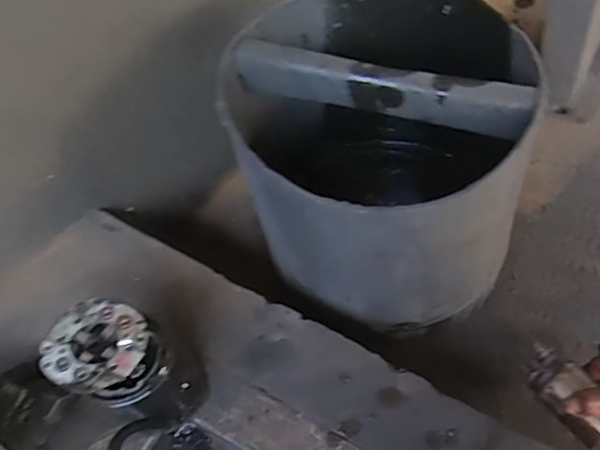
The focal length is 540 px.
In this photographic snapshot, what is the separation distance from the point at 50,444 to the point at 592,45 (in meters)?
0.853

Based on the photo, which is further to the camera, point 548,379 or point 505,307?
point 505,307

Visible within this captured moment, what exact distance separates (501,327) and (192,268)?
0.365 meters

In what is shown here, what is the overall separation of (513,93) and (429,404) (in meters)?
0.282

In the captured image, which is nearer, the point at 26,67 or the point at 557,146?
the point at 26,67

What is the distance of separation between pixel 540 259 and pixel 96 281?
1.744 feet

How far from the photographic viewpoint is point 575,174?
750 mm

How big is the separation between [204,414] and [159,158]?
1.074 ft

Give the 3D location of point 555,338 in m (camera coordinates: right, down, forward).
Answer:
(0.311, 0.138, 0.604)

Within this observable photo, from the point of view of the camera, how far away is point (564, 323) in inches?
24.10

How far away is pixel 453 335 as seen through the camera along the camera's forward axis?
0.612 m

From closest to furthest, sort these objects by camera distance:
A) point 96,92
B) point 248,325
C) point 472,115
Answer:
point 472,115 → point 248,325 → point 96,92

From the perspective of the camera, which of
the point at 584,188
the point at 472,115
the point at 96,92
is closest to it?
the point at 472,115

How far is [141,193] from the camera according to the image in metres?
0.694

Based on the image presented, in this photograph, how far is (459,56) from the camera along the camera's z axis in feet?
1.896

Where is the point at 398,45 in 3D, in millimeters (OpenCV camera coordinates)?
(114, -200, 615)

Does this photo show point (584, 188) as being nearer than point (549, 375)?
No

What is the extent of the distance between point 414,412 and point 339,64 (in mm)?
323

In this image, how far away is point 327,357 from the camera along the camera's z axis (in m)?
0.503

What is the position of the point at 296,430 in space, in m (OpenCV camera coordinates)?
(-0.001, 0.185, 0.471)

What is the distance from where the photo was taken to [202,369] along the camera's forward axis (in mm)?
515

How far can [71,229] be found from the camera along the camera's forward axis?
62.3 cm

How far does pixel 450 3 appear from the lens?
55.4cm
